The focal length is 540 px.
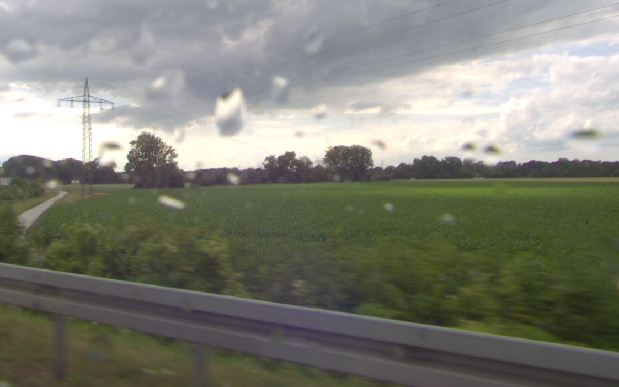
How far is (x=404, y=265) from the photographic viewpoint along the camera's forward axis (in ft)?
80.3

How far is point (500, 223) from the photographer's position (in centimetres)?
4803

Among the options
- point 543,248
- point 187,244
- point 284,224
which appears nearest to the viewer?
point 187,244

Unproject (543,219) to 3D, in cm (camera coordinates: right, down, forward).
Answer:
(1974, 203, 5026)

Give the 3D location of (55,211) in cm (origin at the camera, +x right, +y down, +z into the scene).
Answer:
(-3237, 225, 6555)

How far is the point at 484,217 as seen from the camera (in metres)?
56.4

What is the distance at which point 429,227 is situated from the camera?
43187 millimetres

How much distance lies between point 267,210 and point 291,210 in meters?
3.83

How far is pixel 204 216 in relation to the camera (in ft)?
185

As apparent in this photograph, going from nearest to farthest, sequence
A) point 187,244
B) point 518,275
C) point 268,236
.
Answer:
1. point 187,244
2. point 518,275
3. point 268,236

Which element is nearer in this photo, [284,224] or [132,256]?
[132,256]

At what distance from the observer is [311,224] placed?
45.5 meters

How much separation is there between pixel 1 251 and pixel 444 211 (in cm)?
5853

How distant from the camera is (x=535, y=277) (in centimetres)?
2229

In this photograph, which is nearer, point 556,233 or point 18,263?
point 18,263

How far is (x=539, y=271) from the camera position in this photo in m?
22.6

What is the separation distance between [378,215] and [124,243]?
4939cm

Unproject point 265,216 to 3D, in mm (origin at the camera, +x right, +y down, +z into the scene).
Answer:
(-4770, 2271, 56422)

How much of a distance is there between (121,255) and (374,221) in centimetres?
4008

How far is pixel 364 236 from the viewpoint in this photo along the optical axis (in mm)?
38734

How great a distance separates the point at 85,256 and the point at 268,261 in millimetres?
15313

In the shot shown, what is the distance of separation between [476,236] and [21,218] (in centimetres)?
3302

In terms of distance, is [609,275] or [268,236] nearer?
[609,275]
